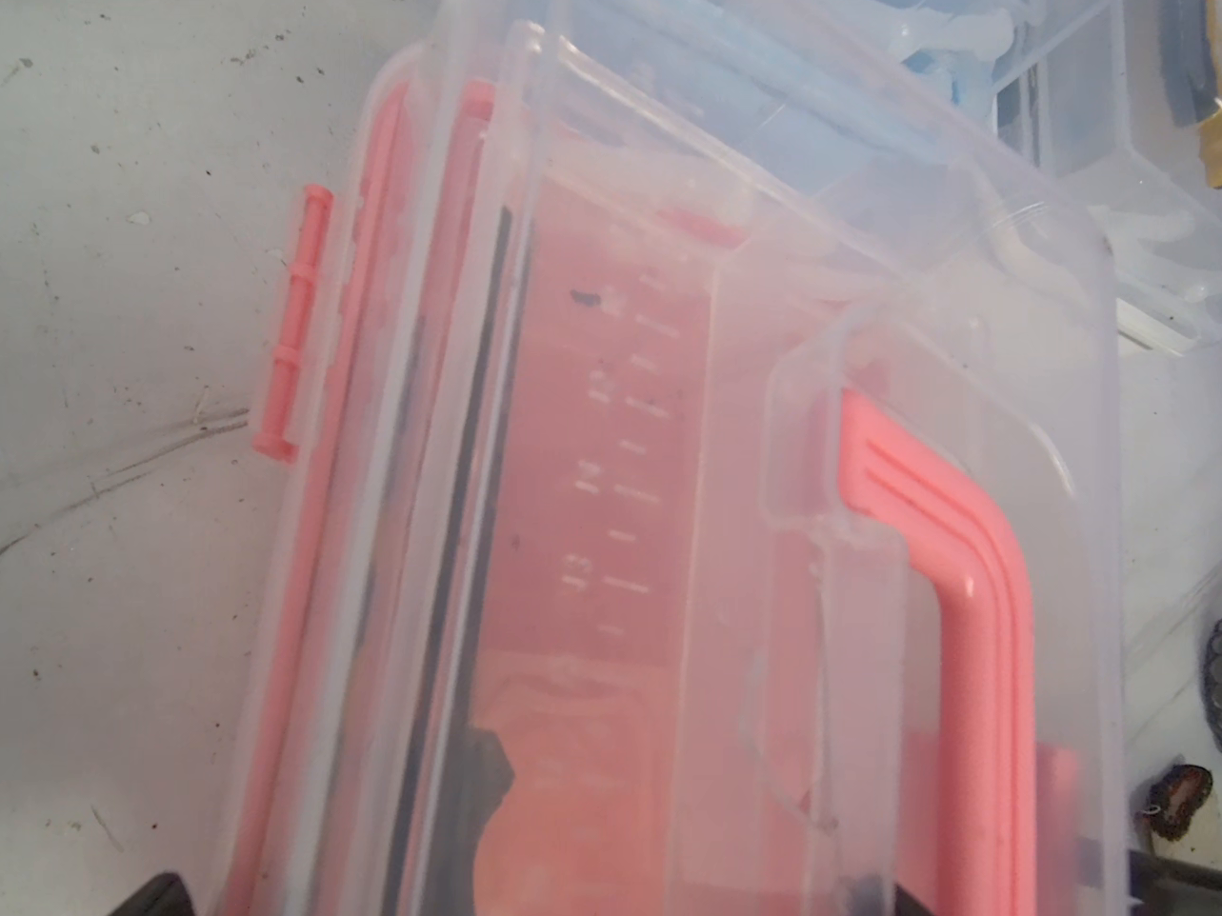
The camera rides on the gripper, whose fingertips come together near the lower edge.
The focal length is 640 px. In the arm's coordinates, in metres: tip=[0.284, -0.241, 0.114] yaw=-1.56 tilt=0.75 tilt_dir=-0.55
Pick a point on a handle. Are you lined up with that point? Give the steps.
Handle: at (898, 485)
Going straight down, the gripper lands at: (375, 790)
Offset right in the image ≈ 0.052 m
Offset up in the image ≈ 0.059 m
Image right, in the arm's axes = (cos(yaw), sin(yaw)) = (cos(-1.56), sin(-1.56)) = (0.011, -1.000)
Image up, in the arm's axes = (-sin(yaw), cos(yaw)) = (1.000, 0.011)
Move = offset right * image right + offset up * image up = 0.052 * (0.011, -1.000) + 0.059 * (1.000, 0.011) = (0.060, -0.051) m
Goal = tip + move = (0.284, -0.241) + (0.060, -0.051) = (0.344, -0.292) m
Length of the move = sqrt(0.060^2 + (-0.051)^2) = 0.079 m
Lined up (within 0.02 m)? 0.079 >= 0.02, so no
